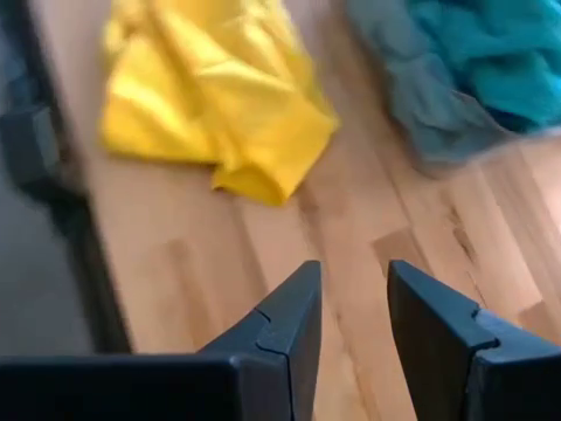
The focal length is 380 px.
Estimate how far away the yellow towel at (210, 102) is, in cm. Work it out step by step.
Real size ≈ 16.4 cm
Edge pixels: (105, 102), (326, 102)
Size in pixels = 326 - 105 = 221 px
Distance from the camera = focal length * real size / size in pixels = 380 * 16.4 / 221 = 28.2 cm
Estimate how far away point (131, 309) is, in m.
0.25
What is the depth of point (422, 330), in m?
0.08
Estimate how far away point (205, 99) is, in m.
0.27
